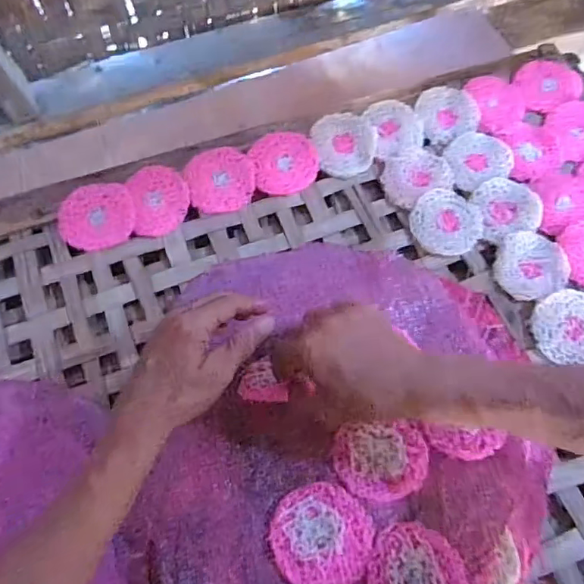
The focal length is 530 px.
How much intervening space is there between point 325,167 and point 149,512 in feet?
1.283

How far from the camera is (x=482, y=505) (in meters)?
0.444

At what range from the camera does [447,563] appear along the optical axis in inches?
16.66

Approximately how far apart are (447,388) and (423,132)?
35.7cm

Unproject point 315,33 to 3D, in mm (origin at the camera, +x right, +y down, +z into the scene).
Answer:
(39, -419, 843)

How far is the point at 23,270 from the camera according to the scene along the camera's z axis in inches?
21.87

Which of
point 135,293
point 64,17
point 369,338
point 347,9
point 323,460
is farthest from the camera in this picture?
point 347,9

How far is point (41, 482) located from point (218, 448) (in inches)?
6.20

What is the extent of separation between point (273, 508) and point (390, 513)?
0.319ft

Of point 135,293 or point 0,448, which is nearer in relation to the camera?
point 0,448

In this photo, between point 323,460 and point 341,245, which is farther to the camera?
point 341,245

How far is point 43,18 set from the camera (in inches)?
29.10

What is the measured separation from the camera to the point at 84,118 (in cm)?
77.7

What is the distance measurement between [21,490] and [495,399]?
40.0 cm

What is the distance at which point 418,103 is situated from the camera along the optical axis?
2.059 ft

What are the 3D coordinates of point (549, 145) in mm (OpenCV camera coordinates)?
(302, -171, 605)

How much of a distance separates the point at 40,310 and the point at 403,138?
0.438 metres

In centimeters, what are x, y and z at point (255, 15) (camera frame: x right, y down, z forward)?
(-5.8, -44.9, 84.5)

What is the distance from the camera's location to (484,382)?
0.366m

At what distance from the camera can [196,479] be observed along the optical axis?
45.3 centimetres

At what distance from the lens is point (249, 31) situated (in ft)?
2.767

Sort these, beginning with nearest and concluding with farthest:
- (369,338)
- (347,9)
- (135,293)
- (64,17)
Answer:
(369,338), (135,293), (64,17), (347,9)

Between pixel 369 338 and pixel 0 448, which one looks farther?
pixel 0 448
